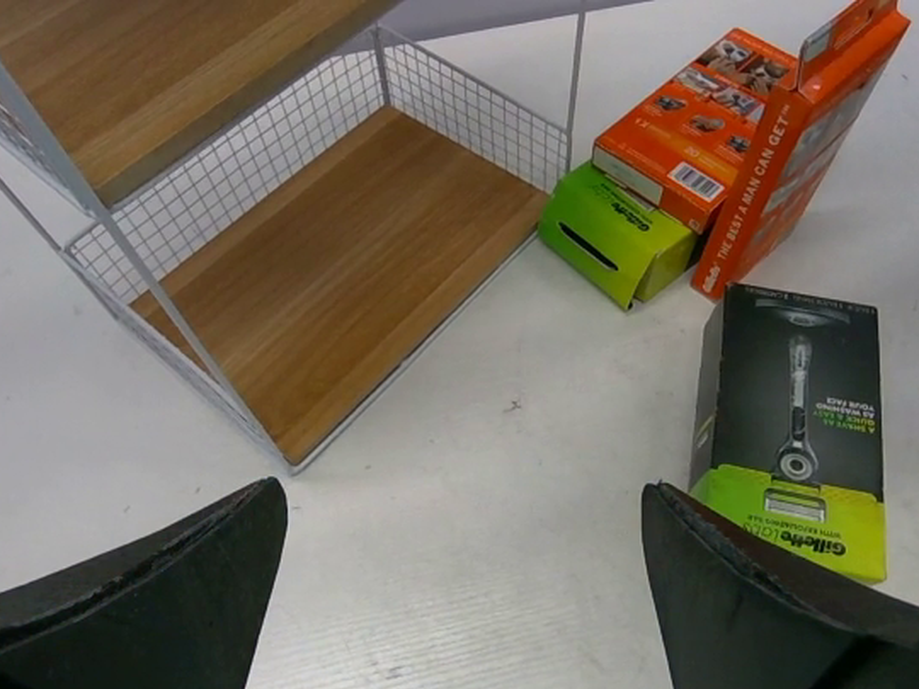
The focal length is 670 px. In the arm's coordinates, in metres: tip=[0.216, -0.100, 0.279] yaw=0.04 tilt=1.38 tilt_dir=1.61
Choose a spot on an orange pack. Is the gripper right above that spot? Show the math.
Orange pack: at (816, 106)
Where the gripper would land: (487, 665)
Error right in the image ≈ 0.170 m
Error up in the image ≈ 0.249 m
Image right, in the arm's axes = (cos(yaw), sin(yaw)) = (cos(0.04), sin(0.04)) = (0.999, 0.040)
Image up, in the arm's axes = (-sin(yaw), cos(yaw)) = (-0.040, 0.999)
Move = error right × image right + error up × image up = 0.170 × (0.999, 0.040) + 0.249 × (-0.040, 0.999) = (0.160, 0.256) m
New position = tip + move = (0.216, -0.100) + (0.160, 0.256) = (0.376, 0.156) m
Distance to move = √(0.160² + 0.256²) = 0.302 m
Lined up (within 0.02 m)? 0.302 ≥ 0.02, so no
